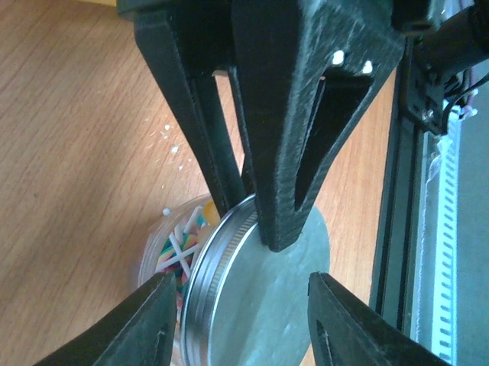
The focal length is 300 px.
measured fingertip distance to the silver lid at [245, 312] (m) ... 0.013
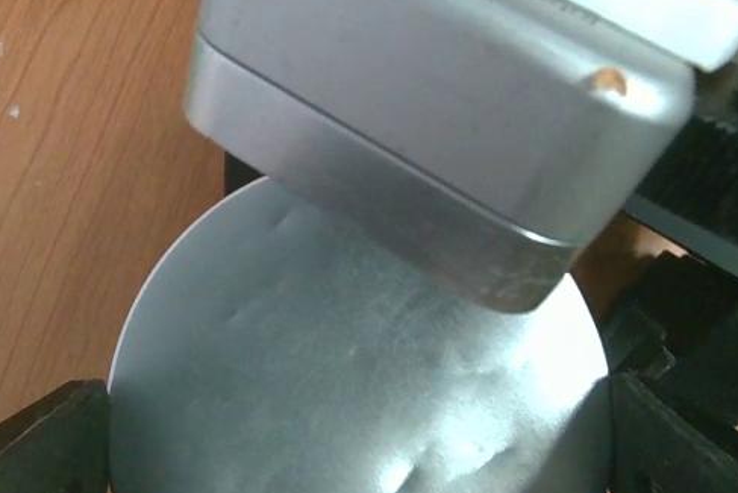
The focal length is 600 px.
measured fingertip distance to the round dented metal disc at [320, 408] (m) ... 0.007
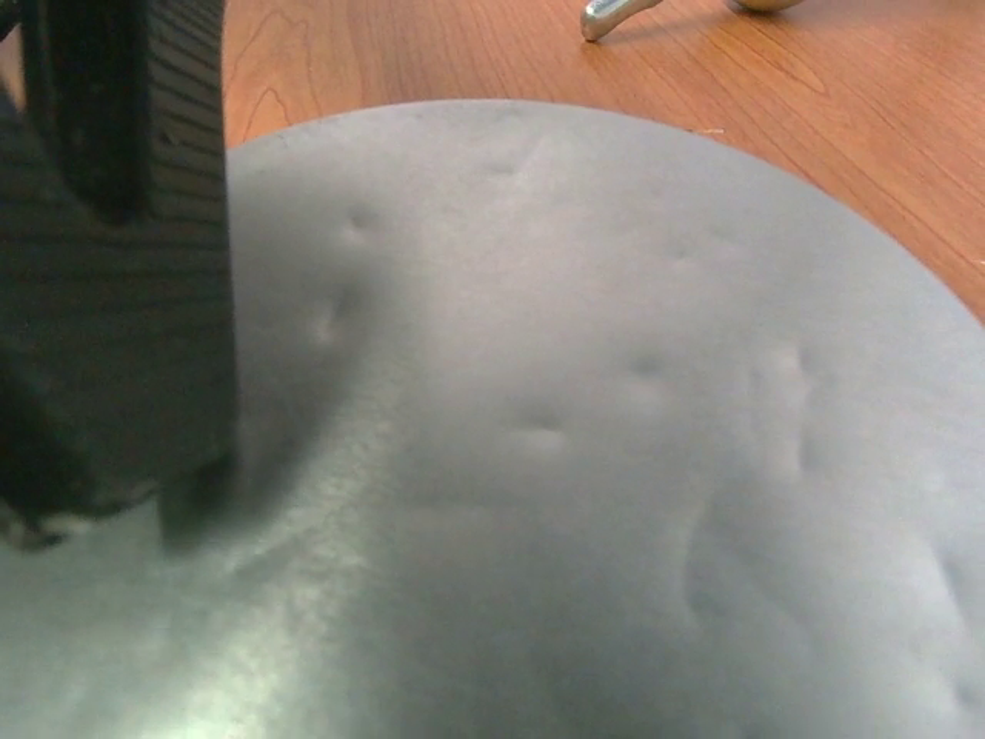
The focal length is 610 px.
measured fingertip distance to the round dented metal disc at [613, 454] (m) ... 0.060
